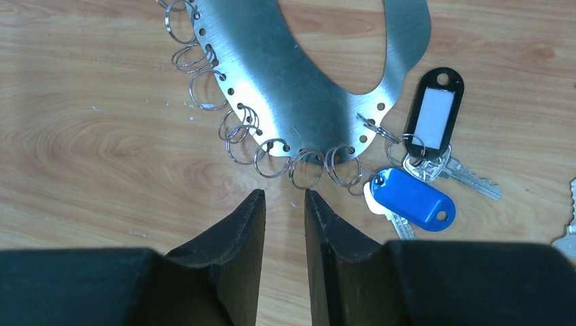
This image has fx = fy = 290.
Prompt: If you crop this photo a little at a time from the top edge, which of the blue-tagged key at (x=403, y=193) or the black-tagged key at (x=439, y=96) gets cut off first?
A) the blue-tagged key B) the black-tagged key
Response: B) the black-tagged key

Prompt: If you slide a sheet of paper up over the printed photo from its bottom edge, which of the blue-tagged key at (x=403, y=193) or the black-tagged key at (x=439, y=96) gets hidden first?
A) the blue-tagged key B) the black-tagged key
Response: A) the blue-tagged key

